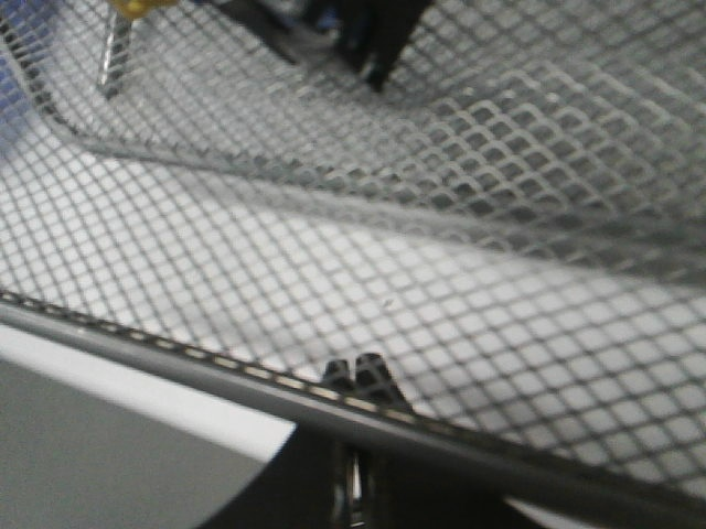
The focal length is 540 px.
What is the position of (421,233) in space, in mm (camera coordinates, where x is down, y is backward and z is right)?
(-7, -192, 26)

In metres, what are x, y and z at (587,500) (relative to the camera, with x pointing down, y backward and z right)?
(0.034, -0.075, 0.032)

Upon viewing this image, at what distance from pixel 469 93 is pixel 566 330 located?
86 mm

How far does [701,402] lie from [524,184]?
0.08m

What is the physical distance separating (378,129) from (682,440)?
0.14 meters

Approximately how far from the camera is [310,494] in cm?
6.7

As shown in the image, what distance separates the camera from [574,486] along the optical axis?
7.5cm

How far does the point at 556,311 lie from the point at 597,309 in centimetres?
1.2

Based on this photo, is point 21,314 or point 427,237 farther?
point 427,237

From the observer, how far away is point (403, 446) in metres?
0.08

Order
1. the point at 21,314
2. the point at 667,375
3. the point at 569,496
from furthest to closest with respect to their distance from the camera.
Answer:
the point at 667,375
the point at 21,314
the point at 569,496

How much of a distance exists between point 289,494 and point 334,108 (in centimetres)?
16.4

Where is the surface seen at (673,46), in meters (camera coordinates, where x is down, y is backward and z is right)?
(-0.061, -0.164, 0.097)

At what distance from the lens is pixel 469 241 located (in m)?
0.19

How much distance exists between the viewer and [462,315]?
18.4 centimetres

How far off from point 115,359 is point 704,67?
17.6cm

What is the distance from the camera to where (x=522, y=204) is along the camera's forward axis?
17.9 centimetres

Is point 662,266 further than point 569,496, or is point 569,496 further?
point 662,266

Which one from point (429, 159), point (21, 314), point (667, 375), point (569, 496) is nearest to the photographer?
point (569, 496)

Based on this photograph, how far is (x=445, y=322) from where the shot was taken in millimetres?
188

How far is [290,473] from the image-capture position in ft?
0.24

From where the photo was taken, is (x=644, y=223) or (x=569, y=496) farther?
(x=644, y=223)

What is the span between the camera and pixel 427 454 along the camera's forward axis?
0.248ft
